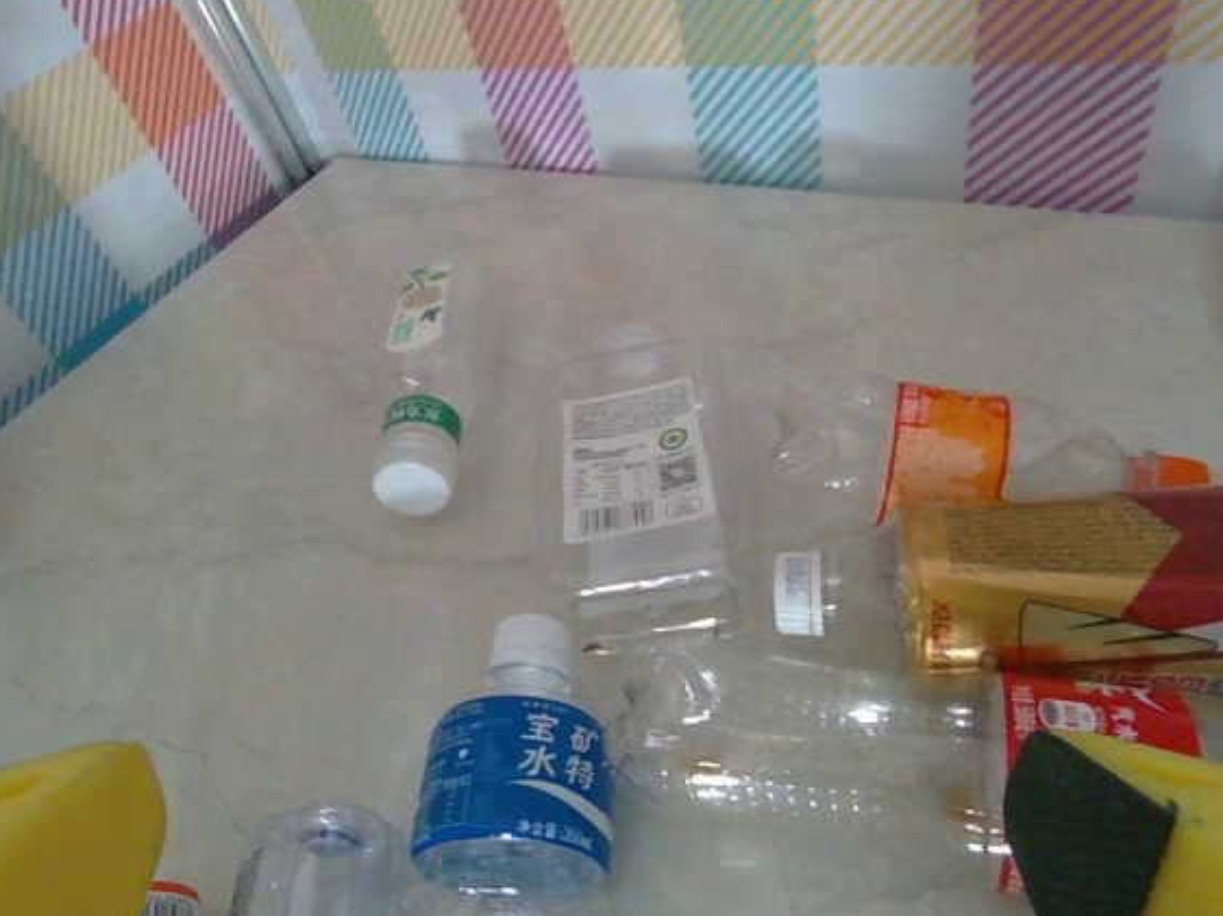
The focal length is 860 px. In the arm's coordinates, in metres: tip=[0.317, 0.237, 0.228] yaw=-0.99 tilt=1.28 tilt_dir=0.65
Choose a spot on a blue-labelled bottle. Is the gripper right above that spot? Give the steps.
Blue-labelled bottle: at (519, 771)
Going straight down, the gripper lands: below the picture
Offset right in the picture: about -0.055 m
Offset up in the picture: about 0.082 m
Picture right, in the arm's axes = (cos(yaw), sin(yaw)) = (cos(-0.99), sin(-0.99)) = (0.549, -0.836)
Picture up, in the arm's axes = (-sin(yaw), cos(yaw)) = (0.836, 0.549)
Move = offset right * picture right + offset up * picture up = -0.055 * (0.549, -0.836) + 0.082 * (0.836, 0.549) = (0.038, 0.091) m
Goal = tip + move = (0.317, 0.237) + (0.038, 0.091) = (0.355, 0.328) m
Length of the move = sqrt(0.038^2 + 0.091^2) = 0.099 m
Lined up (within 0.02 m)? 0.099 >= 0.02, so no
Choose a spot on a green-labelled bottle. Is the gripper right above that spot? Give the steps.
Green-labelled bottle: at (412, 425)
Going straight down, the gripper lands: below the picture
Offset right in the picture: about -0.120 m
Offset up in the picture: about 0.271 m
Picture right, in the arm's axes = (cos(yaw), sin(yaw)) = (cos(-0.99), sin(-0.99)) = (0.549, -0.836)
Picture up, in the arm's axes = (-sin(yaw), cos(yaw)) = (0.836, 0.549)
Move = offset right * picture right + offset up * picture up = -0.120 * (0.549, -0.836) + 0.271 * (0.836, 0.549) = (0.161, 0.249) m
Goal = tip + move = (0.317, 0.237) + (0.161, 0.249) = (0.478, 0.486) m
Length of the move = sqrt(0.161^2 + 0.249^2) = 0.297 m
Lined up (within 0.02 m)? 0.297 >= 0.02, so no
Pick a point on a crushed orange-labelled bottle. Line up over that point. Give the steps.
Crushed orange-labelled bottle: at (952, 447)
Going straight down, the gripper lands: below the picture
Offset right in the picture: about 0.107 m
Offset up in the picture: about 0.190 m
Picture right, in the arm's axes = (cos(yaw), sin(yaw)) = (cos(-0.99), sin(-0.99)) = (0.549, -0.836)
Picture up, in the arm's axes = (-sin(yaw), cos(yaw)) = (0.836, 0.549)
Move = offset right * picture right + offset up * picture up = 0.107 * (0.549, -0.836) + 0.190 * (0.836, 0.549) = (0.218, 0.015) m
Goal = tip + move = (0.317, 0.237) + (0.218, 0.015) = (0.535, 0.252) m
Length of the move = sqrt(0.218^2 + 0.015^2) = 0.219 m
Lined up before the move (within 0.02 m)? 0.219 >= 0.02, so no
